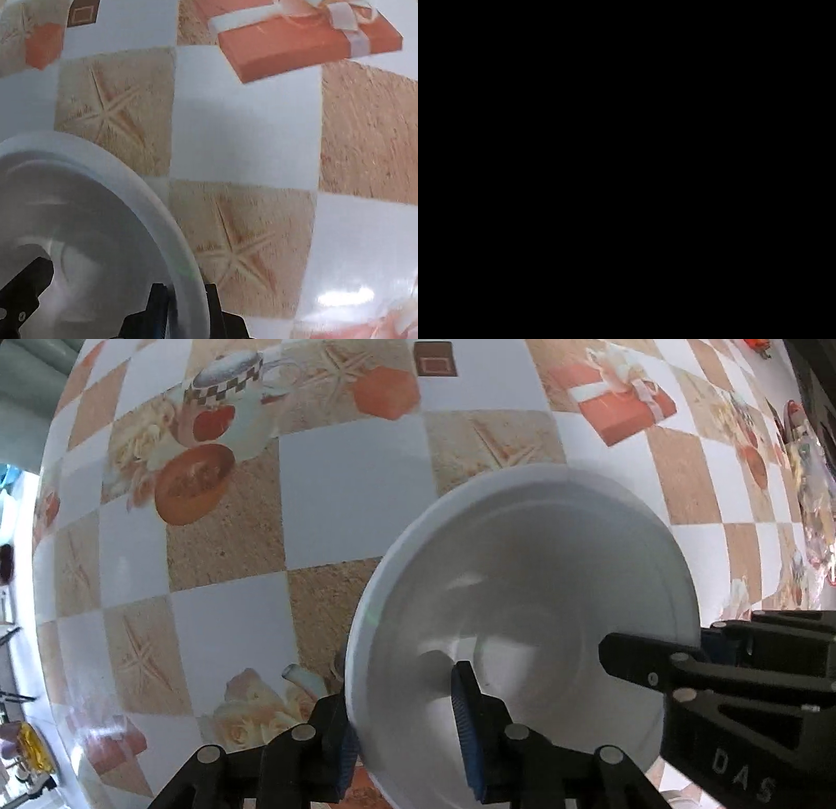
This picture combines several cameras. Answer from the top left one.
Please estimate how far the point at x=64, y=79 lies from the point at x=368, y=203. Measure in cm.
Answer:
about 17 cm
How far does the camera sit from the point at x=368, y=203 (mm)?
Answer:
about 123 mm
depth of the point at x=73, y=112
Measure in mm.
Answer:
about 136 mm
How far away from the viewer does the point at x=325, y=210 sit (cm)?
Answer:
about 13 cm
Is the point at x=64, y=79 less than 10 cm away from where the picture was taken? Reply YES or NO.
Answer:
NO
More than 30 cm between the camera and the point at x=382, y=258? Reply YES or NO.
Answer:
NO
